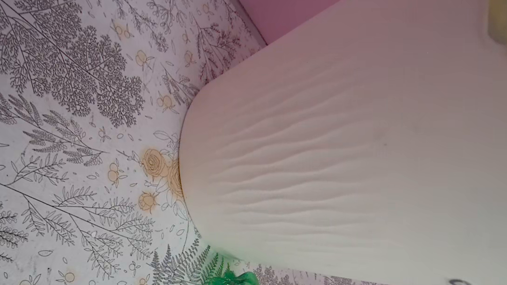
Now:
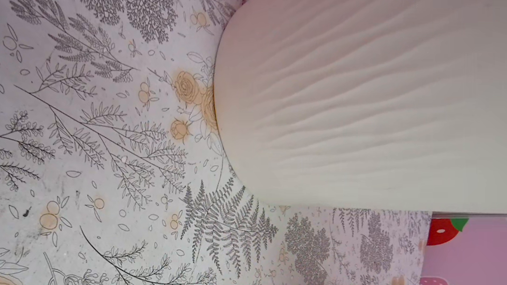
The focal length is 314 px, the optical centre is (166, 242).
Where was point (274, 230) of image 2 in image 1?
hidden
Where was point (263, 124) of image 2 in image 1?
[221, 200]
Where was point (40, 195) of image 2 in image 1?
[13, 276]
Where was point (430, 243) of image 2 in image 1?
hidden
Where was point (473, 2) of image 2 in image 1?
[374, 140]
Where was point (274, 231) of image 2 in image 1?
hidden
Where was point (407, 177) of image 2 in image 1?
[341, 260]
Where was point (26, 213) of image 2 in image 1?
out of view
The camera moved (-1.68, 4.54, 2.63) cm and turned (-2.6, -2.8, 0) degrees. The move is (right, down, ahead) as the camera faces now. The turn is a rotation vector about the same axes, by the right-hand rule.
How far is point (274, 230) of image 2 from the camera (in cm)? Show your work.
In image 1: hidden, so can't triangulate
Estimated depth ~ 39.6 cm
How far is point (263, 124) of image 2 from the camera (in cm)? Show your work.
In image 1: (221, 200)
Lens distortion: small, but non-square pixels can throw off triangulation
Estimated depth ~ 28.1 cm
